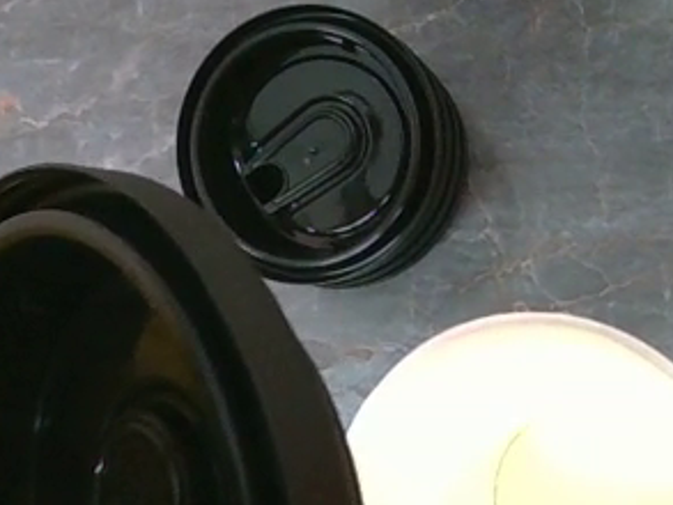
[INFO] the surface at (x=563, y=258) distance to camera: 315 millimetres
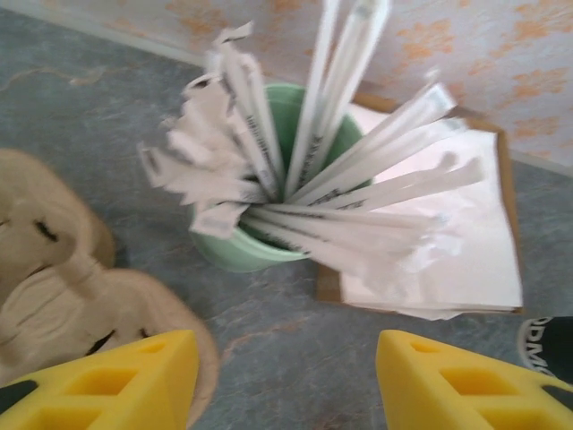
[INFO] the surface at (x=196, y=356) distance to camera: 93 millimetres
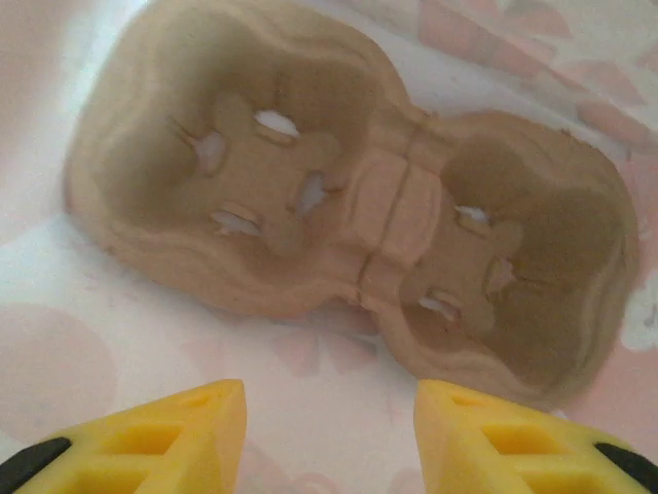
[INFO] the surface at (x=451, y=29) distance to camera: 202 millimetres
